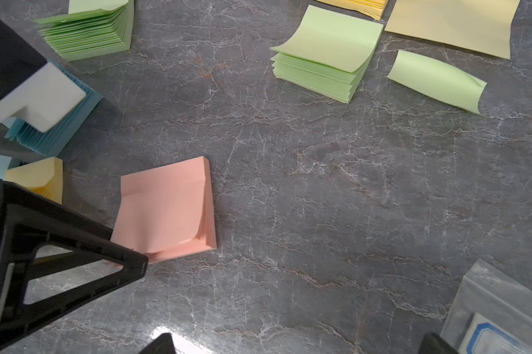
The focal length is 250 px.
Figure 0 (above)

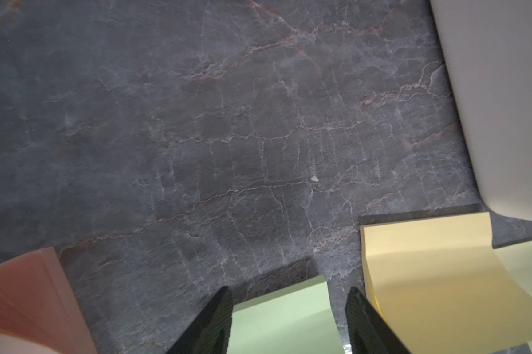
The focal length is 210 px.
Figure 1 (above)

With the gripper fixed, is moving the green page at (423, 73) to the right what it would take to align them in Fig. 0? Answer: nope
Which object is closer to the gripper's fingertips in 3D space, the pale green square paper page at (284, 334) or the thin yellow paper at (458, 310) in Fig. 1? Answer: the pale green square paper page
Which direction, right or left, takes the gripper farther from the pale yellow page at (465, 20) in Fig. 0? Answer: left
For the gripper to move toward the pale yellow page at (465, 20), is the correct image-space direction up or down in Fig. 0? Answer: up
